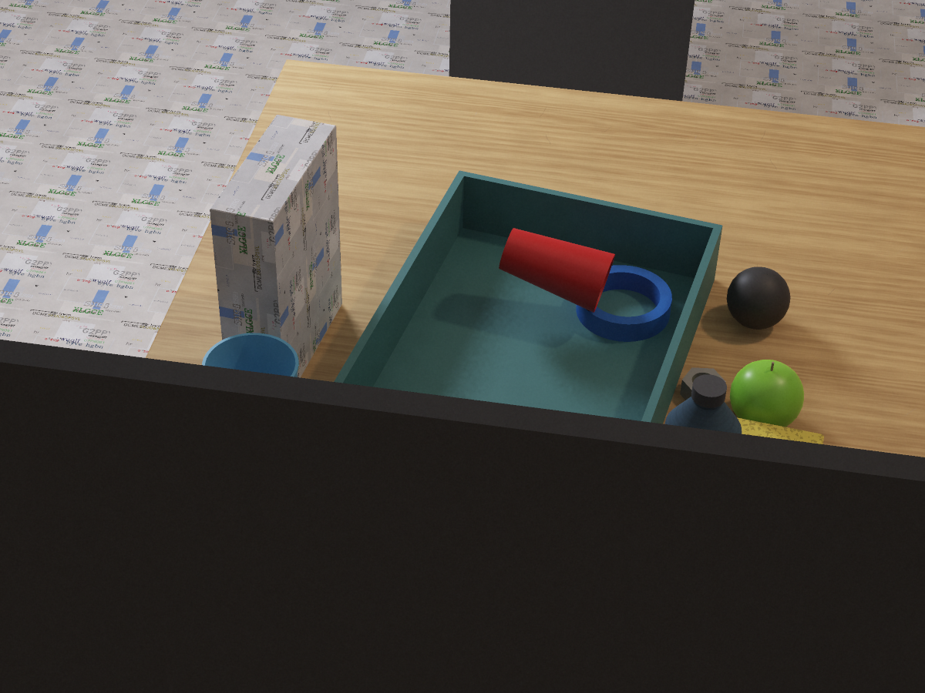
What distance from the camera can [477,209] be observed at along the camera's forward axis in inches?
74.98

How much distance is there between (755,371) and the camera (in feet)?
5.434

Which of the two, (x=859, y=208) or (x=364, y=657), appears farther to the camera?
(x=859, y=208)

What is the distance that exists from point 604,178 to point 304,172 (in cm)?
51.6

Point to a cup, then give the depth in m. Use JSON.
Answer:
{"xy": [558, 266], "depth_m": 1.744}

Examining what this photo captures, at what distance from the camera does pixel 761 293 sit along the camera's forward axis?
1.761 metres

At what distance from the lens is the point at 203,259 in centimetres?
188.0

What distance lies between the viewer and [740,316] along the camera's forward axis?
1.779 meters

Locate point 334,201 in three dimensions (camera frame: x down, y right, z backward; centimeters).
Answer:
(-14.8, -13.1, -172.0)

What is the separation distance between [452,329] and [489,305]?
0.189 feet

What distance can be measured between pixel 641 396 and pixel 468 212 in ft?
1.089

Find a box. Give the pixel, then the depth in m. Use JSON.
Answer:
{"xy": [281, 238], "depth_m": 1.584}

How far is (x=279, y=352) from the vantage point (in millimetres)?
1624

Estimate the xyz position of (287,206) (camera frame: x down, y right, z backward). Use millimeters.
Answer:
(-131, -164, -1583)

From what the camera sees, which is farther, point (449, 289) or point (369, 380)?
point (449, 289)

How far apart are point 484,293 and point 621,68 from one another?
160.4 cm

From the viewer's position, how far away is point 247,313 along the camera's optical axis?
1635 millimetres

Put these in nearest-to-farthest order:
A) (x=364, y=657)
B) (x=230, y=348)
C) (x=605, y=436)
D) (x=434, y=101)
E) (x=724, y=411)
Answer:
(x=605, y=436) < (x=364, y=657) < (x=724, y=411) < (x=230, y=348) < (x=434, y=101)

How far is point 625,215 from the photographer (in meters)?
1.844
